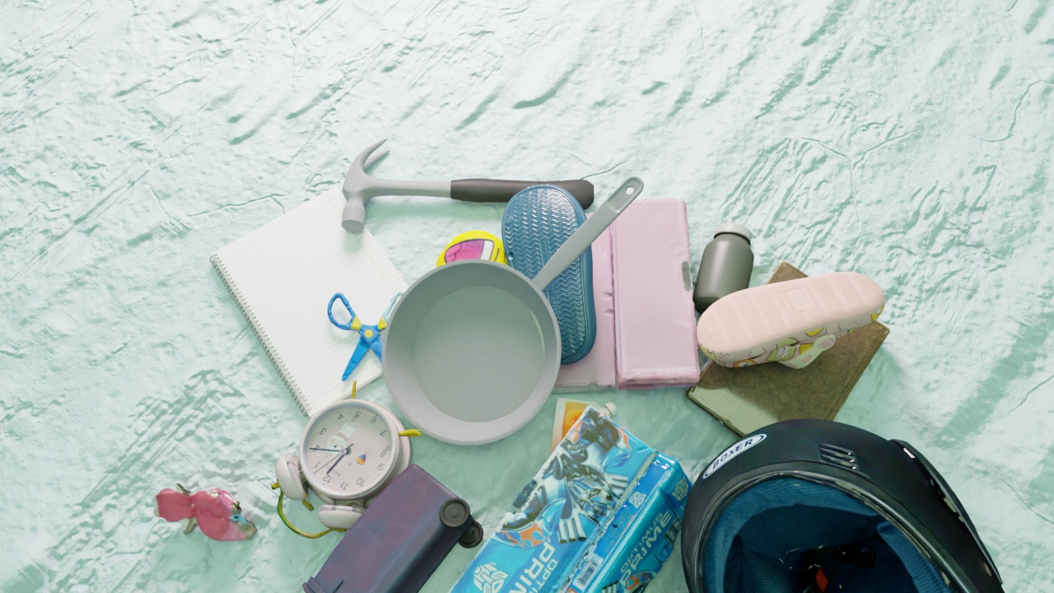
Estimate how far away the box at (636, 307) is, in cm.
87.2
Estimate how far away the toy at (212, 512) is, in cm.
78.3
